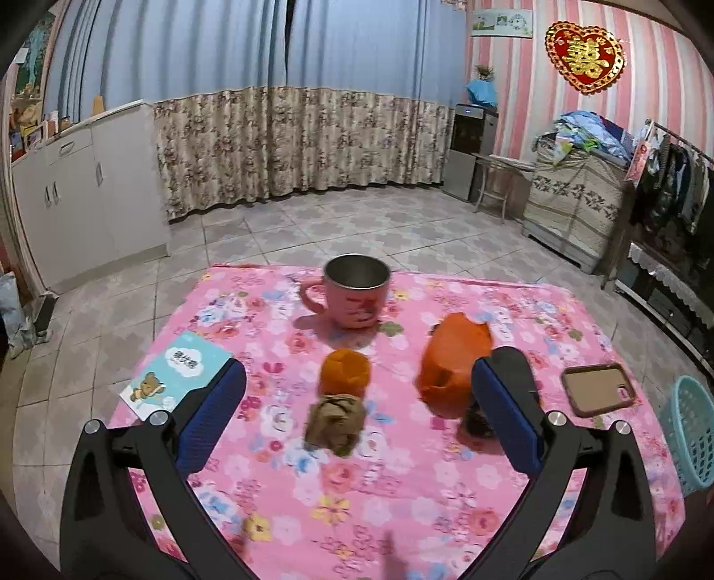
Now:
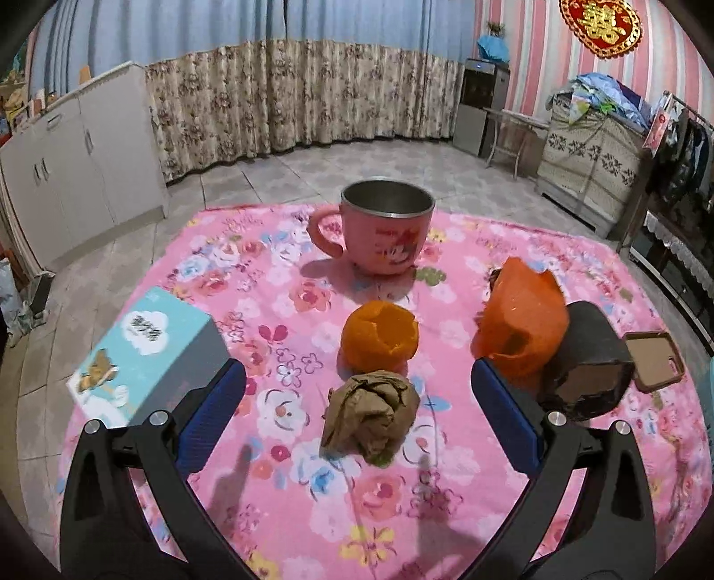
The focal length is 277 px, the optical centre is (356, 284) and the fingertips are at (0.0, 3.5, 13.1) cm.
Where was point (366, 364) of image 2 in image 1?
[334, 389]
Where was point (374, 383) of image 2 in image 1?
[337, 400]
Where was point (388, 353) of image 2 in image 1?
[348, 382]
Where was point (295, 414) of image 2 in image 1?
[287, 421]
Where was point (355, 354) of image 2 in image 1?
[327, 383]
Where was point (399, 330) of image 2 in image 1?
[356, 368]
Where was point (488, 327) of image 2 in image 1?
[424, 367]
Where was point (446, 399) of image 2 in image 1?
[392, 416]
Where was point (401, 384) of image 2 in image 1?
[354, 401]
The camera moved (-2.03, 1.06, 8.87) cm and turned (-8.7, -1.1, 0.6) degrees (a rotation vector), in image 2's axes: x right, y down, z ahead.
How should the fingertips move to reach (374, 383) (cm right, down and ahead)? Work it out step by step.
In image 1: (337, 400)
Lens distortion: too large to triangulate
Depth ~ 13.5 cm
Right of the camera ~ 0.9 cm
Down from the camera ~ 5.1 cm
From the fingertips = (right, down, depth) - fingertips = (0.9, 5.1, 13.5) - (0.0, 3.5, 13.1) = (0.9, 1.6, 0.4) cm
If I closed now, would that point be between the fingertips? maybe
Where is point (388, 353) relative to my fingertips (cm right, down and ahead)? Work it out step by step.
In image 1: (348, 382)
Lens distortion: small
Without the rotation = (348, 382) rotated by (8.7, 1.1, -0.6) degrees = (354, 337)
Parallax in x = 354 - 388 = -34 px
Pixels from centre = 354 - 356 = -2 px
Depth = (focal length * move right - pixels from centre * move ahead) / parallax = (277 * (-2.03) - (-2) * 8.87) / (-34) = (-562.31 - (-17.74)) / (-34) = -544.57 / (-34) = 16.0 cm
Right of the camera = (x - centre x) * depth / focal length = (388 - 356) * 16.0 / 277 = 1.8 cm
Down from the camera = (y - centre y) * depth / focal length = (353 - 284) * 16.0 / 277 = 4.0 cm
From the fingertips = (right, down, depth) - fingertips = (1.8, 4.0, 16.0) - (0.0, 3.5, 13.1) = (1.8, 0.5, 2.9) cm
If I closed now, would that point be between the fingertips? no
